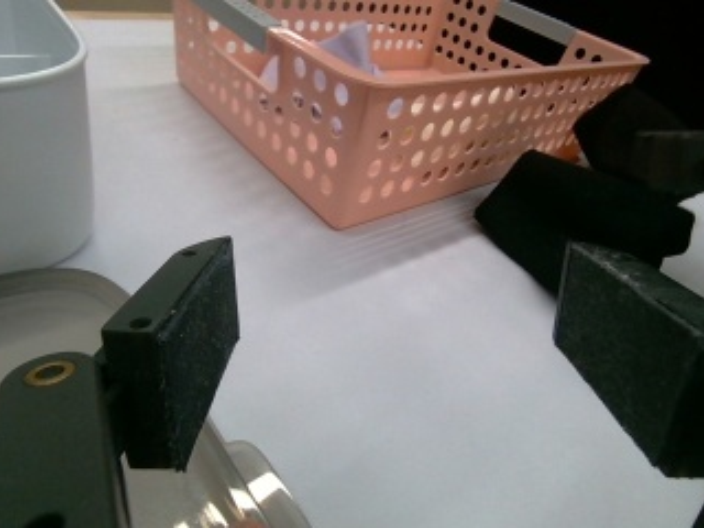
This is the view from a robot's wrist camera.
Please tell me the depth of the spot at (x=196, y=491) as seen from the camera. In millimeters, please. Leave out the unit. 136
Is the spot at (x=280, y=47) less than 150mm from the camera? Nope.
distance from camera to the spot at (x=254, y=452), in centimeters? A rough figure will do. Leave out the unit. 15
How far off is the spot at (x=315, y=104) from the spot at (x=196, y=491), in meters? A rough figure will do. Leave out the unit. 0.17
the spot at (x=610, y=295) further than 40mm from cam Yep.
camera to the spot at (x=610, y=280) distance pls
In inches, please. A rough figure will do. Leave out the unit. 3
